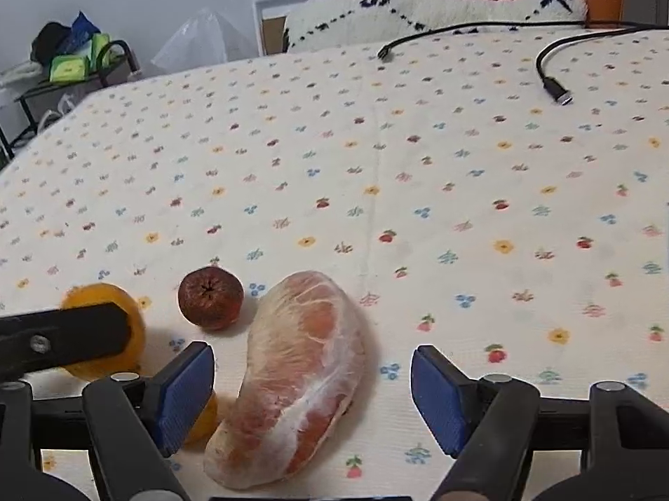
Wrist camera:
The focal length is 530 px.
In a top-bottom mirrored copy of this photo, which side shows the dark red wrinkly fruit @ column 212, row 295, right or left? left
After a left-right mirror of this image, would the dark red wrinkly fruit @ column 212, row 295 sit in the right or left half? right
